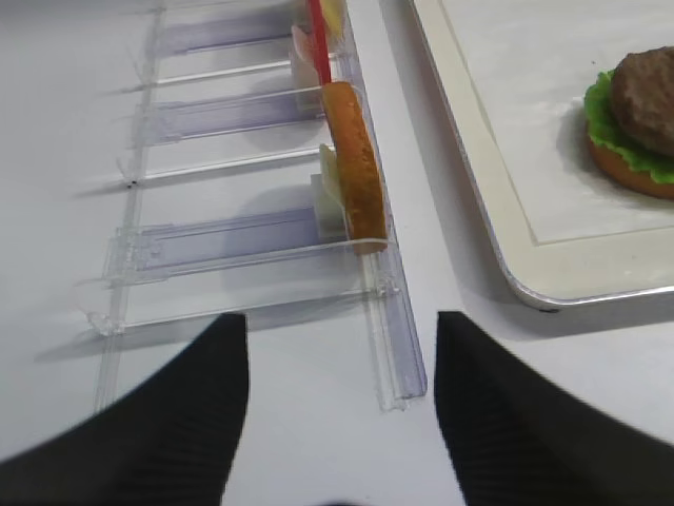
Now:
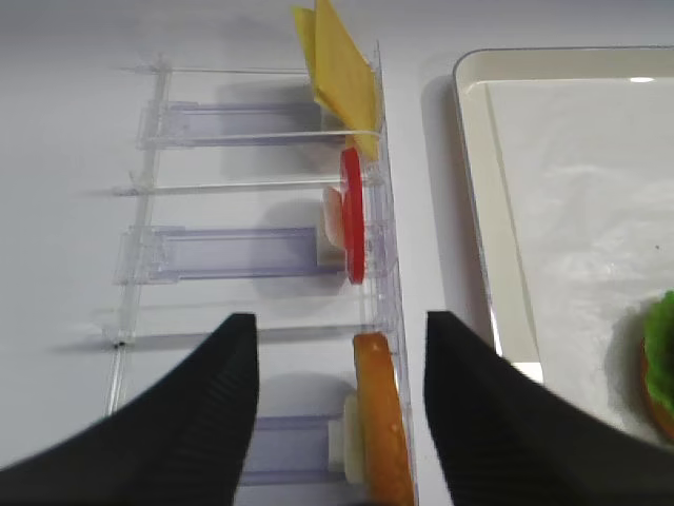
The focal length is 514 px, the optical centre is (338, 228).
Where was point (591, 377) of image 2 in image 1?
[546, 155]
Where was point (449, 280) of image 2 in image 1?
[414, 110]
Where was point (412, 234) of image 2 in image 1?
[378, 85]
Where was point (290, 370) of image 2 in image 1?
[281, 186]
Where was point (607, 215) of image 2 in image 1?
[545, 47]
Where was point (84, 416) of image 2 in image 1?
[104, 239]
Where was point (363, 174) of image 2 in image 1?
[333, 51]
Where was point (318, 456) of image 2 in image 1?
[311, 240]
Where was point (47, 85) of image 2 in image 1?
[64, 32]
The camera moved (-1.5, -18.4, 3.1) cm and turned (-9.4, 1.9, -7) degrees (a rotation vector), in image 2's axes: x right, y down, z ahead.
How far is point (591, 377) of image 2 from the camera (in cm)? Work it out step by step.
Same point in image 1: (546, 155)
Lens distortion: small
Corrected for the turn = (546, 155) rotated by (9.4, -1.9, 7) degrees = (546, 94)
Shift in y = 94 − 377 = -283 px
Pixels from centre = 94 − 228 = -134 px
Depth = (focal length × move down − pixels from centre × move ahead) / shift = (514 × (-18.4) − (-134) × 3.1) / (-283) = (-9457.6 − (-415.4)) / (-283) = -9042.2 / (-283) = 32.0 cm
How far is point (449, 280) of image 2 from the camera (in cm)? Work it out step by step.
Same point in image 1: (414, 110)
Lens distortion: small
Corrected for the turn = (414, 110) rotated by (9.4, -1.9, 7) degrees = (420, 28)
Shift in y = 28 − 280 = -252 px
Pixels from centre = 28 − 228 = -200 px
Depth = (focal length × move down − pixels from centre × move ahead) / shift = (514 × (-18.4) − (-200) × 3.1) / (-252) = (-9457.6 − (-620)) / (-252) = -8837.6 / (-252) = 35.1 cm
